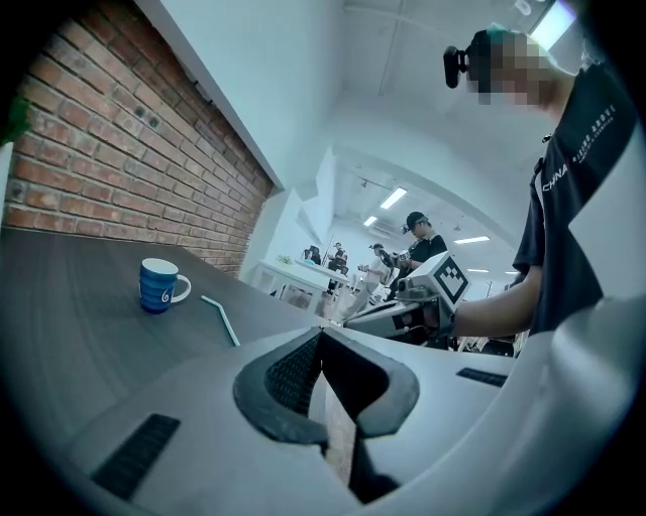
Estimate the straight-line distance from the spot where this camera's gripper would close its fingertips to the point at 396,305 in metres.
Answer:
0.136

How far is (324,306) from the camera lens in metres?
3.107

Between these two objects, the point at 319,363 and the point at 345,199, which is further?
the point at 345,199

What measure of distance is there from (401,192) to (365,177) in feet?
2.852

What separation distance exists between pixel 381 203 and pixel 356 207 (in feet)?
2.342

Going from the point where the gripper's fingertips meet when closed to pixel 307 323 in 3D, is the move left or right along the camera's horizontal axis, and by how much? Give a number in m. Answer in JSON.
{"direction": "left", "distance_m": 0.059}

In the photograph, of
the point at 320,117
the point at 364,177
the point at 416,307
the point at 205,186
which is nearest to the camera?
the point at 416,307

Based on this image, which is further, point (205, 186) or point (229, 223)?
point (229, 223)

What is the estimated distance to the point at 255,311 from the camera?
0.420m

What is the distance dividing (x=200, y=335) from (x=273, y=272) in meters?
0.984

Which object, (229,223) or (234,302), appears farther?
(229,223)

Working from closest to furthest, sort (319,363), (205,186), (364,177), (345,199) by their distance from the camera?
(319,363) < (205,186) < (364,177) < (345,199)

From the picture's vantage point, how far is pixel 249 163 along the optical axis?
0.909 meters

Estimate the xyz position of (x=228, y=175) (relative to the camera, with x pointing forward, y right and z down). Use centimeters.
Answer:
(78.1, -56.7, -48.0)

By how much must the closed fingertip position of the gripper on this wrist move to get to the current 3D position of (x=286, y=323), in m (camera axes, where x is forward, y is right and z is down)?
(0.328, -0.119, 0.157)

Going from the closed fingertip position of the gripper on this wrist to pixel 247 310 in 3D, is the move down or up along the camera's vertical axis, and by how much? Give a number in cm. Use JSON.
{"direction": "down", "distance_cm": 11.2}

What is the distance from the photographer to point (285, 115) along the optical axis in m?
0.798

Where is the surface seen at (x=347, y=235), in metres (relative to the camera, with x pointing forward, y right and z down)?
(4.366, 0.738, -0.565)

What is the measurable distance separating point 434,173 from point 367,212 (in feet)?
9.809

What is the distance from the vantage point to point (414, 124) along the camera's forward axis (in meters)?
1.340

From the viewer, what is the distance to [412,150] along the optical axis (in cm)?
133.6

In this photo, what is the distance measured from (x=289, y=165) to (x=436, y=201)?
3415mm

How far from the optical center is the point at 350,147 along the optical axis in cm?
137.8

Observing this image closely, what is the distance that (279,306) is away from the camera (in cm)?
53.4

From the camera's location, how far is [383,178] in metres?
3.054

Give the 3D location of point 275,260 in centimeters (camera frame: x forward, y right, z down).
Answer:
(153.1, -48.6, 6.0)

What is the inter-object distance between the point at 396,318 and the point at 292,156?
1411 mm
